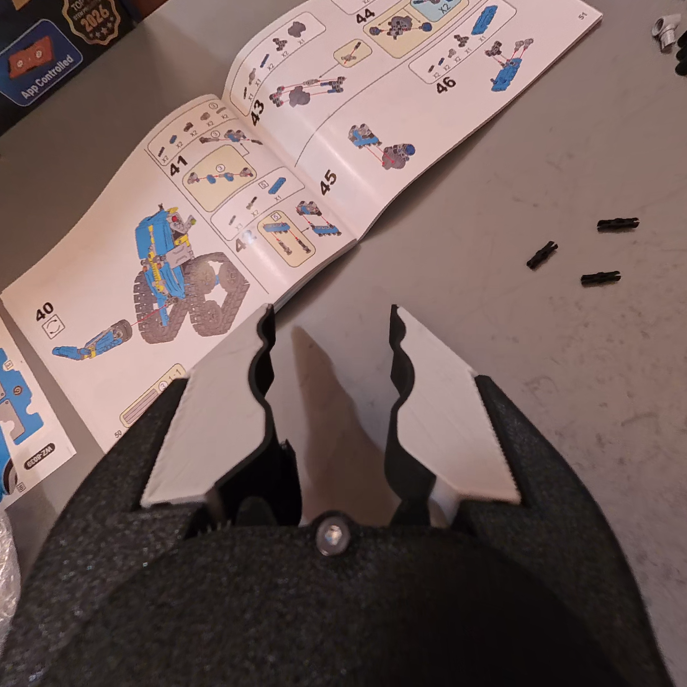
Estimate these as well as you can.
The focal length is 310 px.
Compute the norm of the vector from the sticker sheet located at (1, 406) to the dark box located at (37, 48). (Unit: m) 0.215 metres.
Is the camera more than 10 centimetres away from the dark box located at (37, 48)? Yes.
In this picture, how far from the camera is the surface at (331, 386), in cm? 16.7 centimetres.
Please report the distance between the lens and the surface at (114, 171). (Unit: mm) 190 millimetres.
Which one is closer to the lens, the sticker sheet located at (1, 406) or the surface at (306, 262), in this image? The surface at (306, 262).
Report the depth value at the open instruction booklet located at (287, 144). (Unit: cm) 17.2 centimetres.
